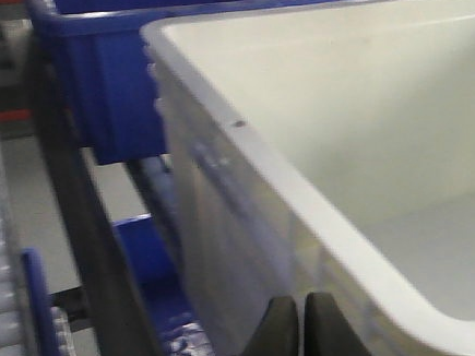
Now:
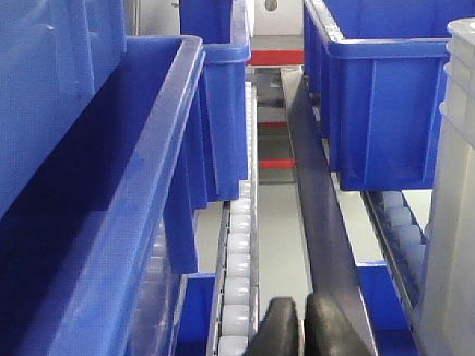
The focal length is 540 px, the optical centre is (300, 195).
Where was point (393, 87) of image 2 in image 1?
[123, 59]
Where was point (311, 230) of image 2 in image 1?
[70, 221]
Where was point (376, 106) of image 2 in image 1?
[110, 79]
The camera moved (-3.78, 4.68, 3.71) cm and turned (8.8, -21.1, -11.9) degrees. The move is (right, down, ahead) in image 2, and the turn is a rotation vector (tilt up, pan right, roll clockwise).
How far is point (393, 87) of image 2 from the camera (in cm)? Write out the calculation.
Match in image 1: (123, 59)
Lens distortion: small
Corrected for the turn = (123, 59) rotated by (-8.8, 21.1, 11.9) degrees = (350, 137)
Shift in y = 137 − 87 = 50 px
Pixels from centre = 137 − 195 = -58 px
Depth = (focal length × move down − pixels from centre × move ahead) / shift = (540 × 4.68 − (-58) × 3.71) / 50 = (2527.2 − (-215.18)) / 50 = 2742.38 / 50 = 54.8 cm
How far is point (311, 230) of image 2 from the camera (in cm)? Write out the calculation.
Match in image 1: (70, 221)
Lens distortion: small
Corrected for the turn = (70, 221) rotated by (-8.8, 21.1, 11.9) degrees = (270, 275)
Shift in y = 275 − 230 = 45 px
Pixels from centre = 275 − 195 = 80 px
Depth = (focal length × move down − pixels from centre × move ahead) / shift = (540 × 4.68 − 80 × 3.71) / 45 = (2527.2 − 296.8) / 45 = 2230.4 / 45 = 49.6 cm
